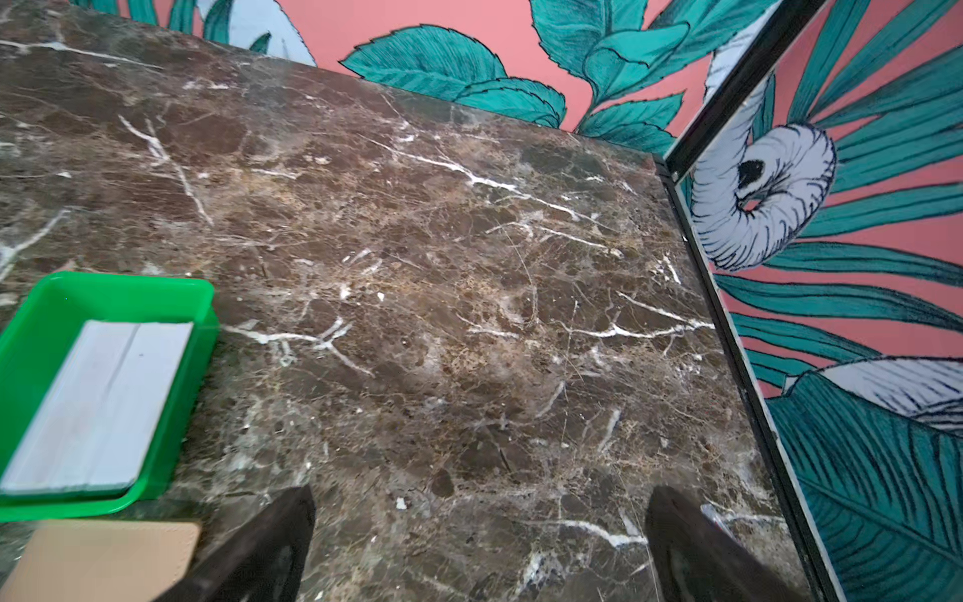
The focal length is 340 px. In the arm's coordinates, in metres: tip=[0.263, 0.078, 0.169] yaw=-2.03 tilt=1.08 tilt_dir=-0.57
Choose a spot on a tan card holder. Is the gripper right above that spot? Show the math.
Tan card holder: at (105, 561)
Spot straight below the gripper: (431, 536)
Gap right in the image ≈ -0.177 m
Gap up in the image ≈ -0.014 m
Image right, in the arm's axes = (cos(yaw), sin(yaw)) = (cos(-2.03), sin(-2.03)) = (-0.443, -0.896)
Image up, in the arm's axes = (-sin(yaw), cos(yaw)) = (0.896, -0.443)
Move = gap right × image right + gap up × image up = -0.177 × (-0.443, -0.896) + (-0.014) × (0.896, -0.443) = (0.066, 0.165) m
New position = tip + move = (0.263, 0.078) + (0.066, 0.165) = (0.329, 0.243) m
Length of the move = √(0.066² + 0.165²) = 0.178 m
Lined up (within 0.02 m)? 0.178 ≥ 0.02, so no
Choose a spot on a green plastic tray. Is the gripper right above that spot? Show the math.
Green plastic tray: at (142, 306)
Spot straight below the gripper: (431, 536)
Gap right in the image ≈ -0.207 m
Gap up in the image ≈ 0.116 m
Image right, in the arm's axes = (cos(yaw), sin(yaw)) = (cos(-2.03), sin(-2.03)) = (-0.443, -0.896)
Image up, in the arm's axes = (-sin(yaw), cos(yaw)) = (0.896, -0.443)
Move = gap right × image right + gap up × image up = -0.207 × (-0.443, -0.896) + 0.116 × (0.896, -0.443) = (0.196, 0.134) m
New position = tip + move = (0.263, 0.078) + (0.196, 0.134) = (0.459, 0.212) m
Length of the move = √(0.196² + 0.134²) = 0.237 m
Lined up (within 0.02 m)? 0.237 ≥ 0.02, so no
